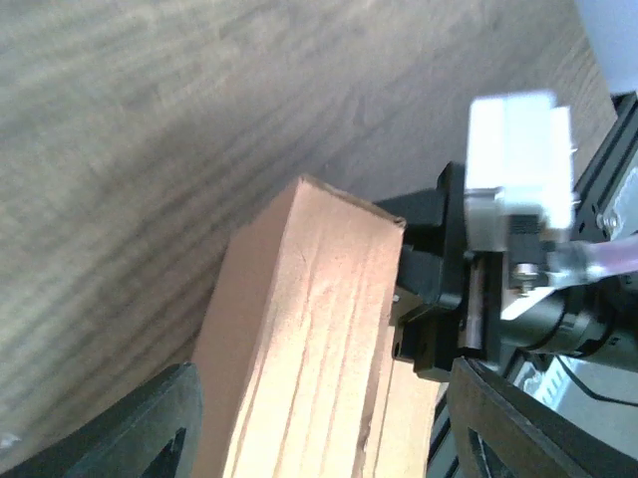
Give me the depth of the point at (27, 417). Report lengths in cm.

approx. 17.1 centimetres

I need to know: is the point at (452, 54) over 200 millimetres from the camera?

yes

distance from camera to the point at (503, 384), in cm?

approx. 7.5 centimetres

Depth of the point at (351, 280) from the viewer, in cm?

approx. 14.2 centimetres

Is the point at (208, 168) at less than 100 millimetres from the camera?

no

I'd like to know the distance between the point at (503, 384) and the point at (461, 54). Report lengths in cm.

approx. 33.8 centimetres

